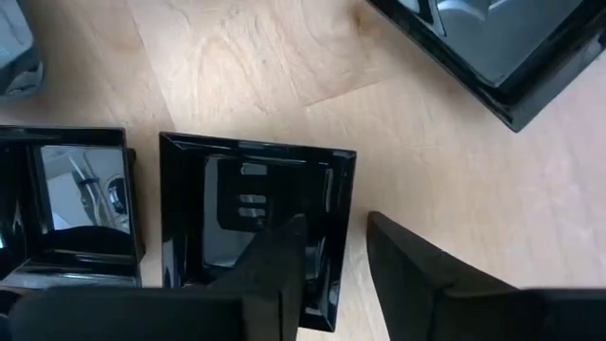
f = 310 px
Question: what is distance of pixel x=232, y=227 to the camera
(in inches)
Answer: It's roughly 4.4in from the lens.

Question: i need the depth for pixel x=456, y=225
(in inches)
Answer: Approximately 4.3in.

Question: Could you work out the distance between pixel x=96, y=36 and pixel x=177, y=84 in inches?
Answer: I'd say 1.4in.

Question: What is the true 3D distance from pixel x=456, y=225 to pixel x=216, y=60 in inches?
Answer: Approximately 4.1in.

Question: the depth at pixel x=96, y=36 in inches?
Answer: I'd say 4.5in.

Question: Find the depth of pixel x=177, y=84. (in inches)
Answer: Looks like 4.4in.

